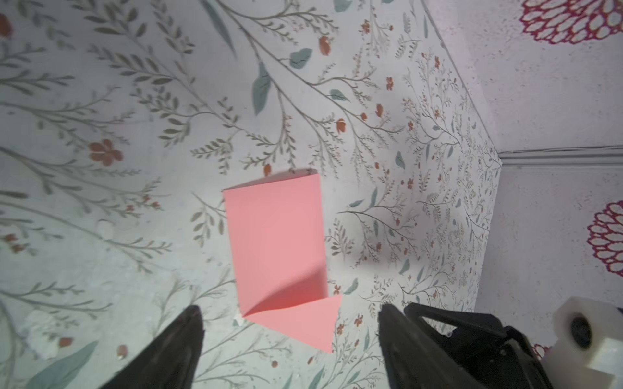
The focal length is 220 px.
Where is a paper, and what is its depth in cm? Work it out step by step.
Pixel: (276, 232)
Opposite edges: (268, 176), (296, 339)
Apparent size = √((296 − 268)² + (339 − 176)²) = 165 px
Real size ≈ 16.0 cm
Distance from the camera = focal length × real size ÷ apparent size = 220 × 16.0 ÷ 165 = 21.3 cm
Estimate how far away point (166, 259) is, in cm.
14.9
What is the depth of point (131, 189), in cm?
13.5
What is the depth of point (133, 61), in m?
0.130
